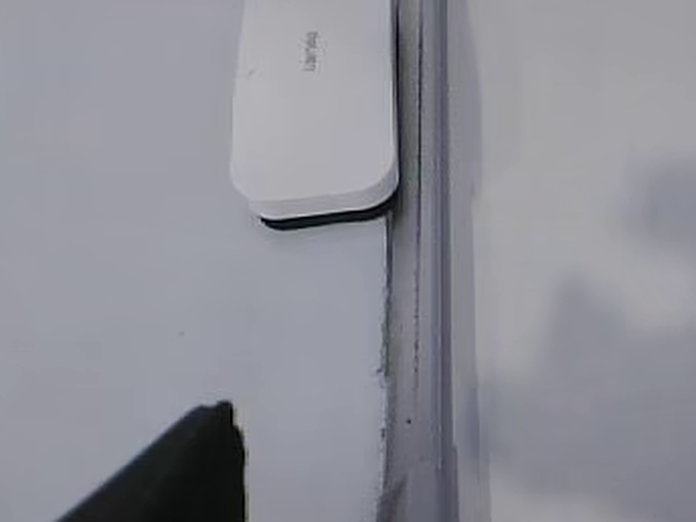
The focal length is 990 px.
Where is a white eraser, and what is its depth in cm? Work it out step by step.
Location: (314, 120)
Endpoints: (235, 98), (393, 93)
Span in the image = sqrt((393 - 235)^2 + (98 - 93)^2) = 158 px
True span: about 6.1 cm
Depth = focal length * true span / span in the image = 990 * 6.1 / 158 = 38.2 cm
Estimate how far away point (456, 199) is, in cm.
38.8
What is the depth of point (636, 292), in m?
0.357
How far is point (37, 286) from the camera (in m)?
0.370
